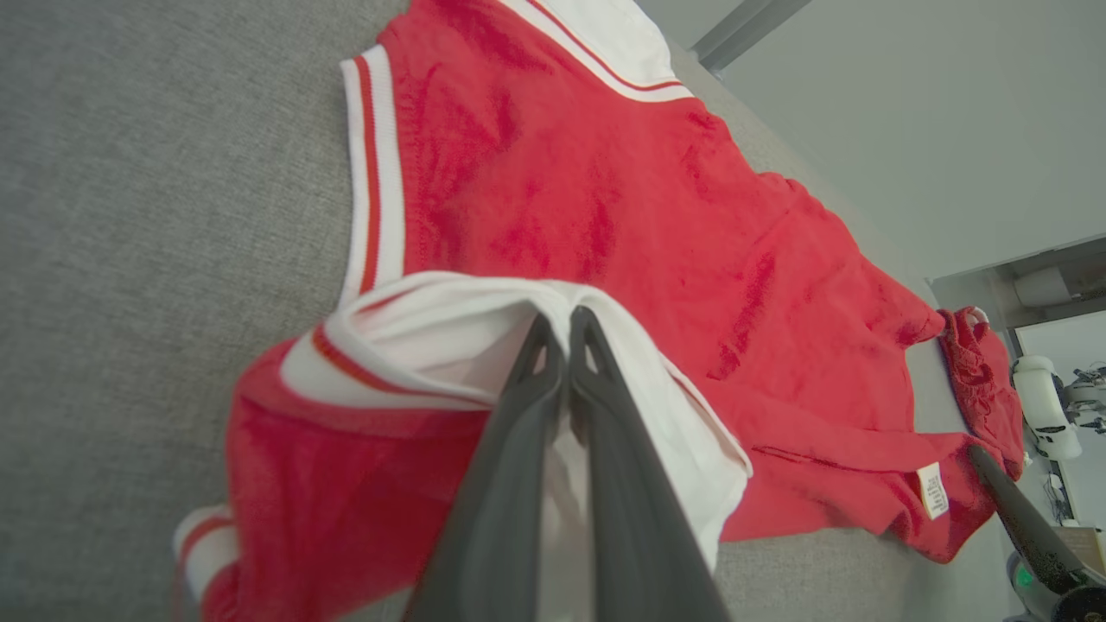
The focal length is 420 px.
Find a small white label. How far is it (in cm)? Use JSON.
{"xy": [935, 498], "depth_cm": 25.6}
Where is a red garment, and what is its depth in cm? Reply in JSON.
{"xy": [550, 167], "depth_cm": 16.6}
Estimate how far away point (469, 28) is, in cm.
16.6
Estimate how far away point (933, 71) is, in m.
0.611
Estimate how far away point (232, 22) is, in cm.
12.4
